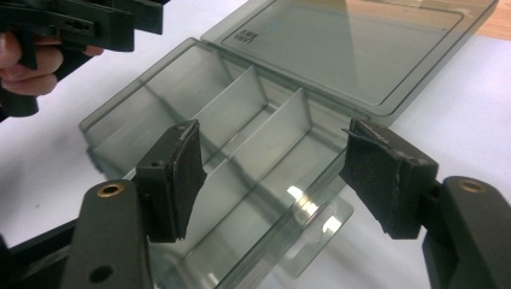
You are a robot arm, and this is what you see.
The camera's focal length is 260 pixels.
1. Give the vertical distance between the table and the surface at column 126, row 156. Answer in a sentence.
Its height is 2 centimeters.
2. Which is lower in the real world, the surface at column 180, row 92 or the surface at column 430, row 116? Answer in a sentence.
It's the surface at column 430, row 116.
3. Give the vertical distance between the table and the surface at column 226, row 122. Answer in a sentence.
It's 2 centimeters up.
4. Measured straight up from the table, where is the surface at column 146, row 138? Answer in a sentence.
It's 2 centimeters up.
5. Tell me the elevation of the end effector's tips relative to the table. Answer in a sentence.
The drop is 7 centimeters.
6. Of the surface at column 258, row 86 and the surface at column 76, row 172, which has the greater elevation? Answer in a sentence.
The surface at column 258, row 86 is higher.
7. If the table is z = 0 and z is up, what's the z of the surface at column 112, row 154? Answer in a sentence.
Its height is 3 centimeters.
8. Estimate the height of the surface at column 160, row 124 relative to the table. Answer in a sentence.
It's 2 centimeters up.
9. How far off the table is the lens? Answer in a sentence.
It's 16 centimeters up.
